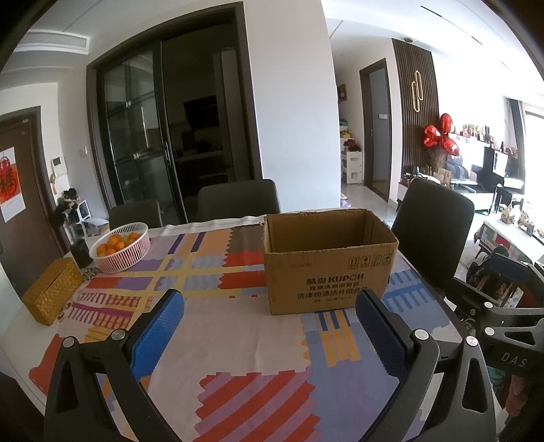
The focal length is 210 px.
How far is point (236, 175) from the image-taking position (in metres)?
1.730

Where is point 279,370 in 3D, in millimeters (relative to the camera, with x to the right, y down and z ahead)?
(17, 225, 283)

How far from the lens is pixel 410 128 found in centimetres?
190.1

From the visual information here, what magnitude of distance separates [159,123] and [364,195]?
2.922m

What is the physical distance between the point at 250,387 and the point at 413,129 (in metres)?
2.860

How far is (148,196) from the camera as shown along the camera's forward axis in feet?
5.612

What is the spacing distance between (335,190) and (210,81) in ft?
4.859

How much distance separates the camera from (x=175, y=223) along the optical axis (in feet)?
5.982

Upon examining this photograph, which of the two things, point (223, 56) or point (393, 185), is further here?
point (393, 185)

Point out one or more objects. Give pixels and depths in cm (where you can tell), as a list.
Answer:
- table (20, 326)
- open brown cardboard box (326, 271): 33.1 cm
- woven tissue box (51, 291)

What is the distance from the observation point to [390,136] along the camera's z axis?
2.253 metres

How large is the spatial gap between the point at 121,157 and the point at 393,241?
6.932ft

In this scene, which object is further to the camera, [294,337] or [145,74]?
[145,74]

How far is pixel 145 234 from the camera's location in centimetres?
62.5

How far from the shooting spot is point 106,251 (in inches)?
22.79

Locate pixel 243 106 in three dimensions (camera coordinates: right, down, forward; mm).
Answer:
(-188, -907, 1326)

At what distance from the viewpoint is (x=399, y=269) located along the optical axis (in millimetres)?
454
